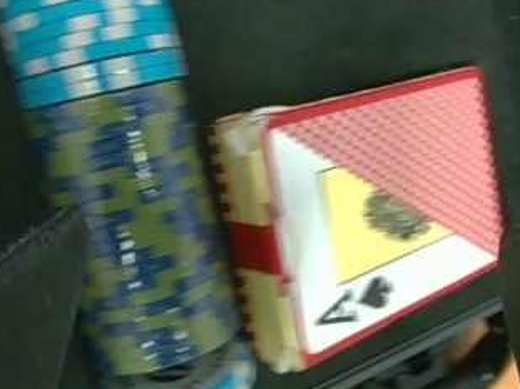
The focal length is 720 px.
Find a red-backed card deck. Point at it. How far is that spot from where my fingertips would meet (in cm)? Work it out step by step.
Where the fingertips would meet: at (291, 237), depth ≈ 14.9 cm
Red-backed card deck: at (358, 186), depth ≈ 20.3 cm
Ahead = object depth - fingertip depth = 20.3 - 14.9 = 5.4 cm
Right of the fingertips ≈ 1.8 cm
Down from the fingertips ≈ -0.8 cm
Total distance = √(ahead² + right² + down²) = √(5.4² + 1.8² + (-0.8)²) = 5.7 cm
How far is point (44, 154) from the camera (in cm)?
16.6
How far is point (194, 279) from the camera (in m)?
0.174
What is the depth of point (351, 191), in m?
0.202
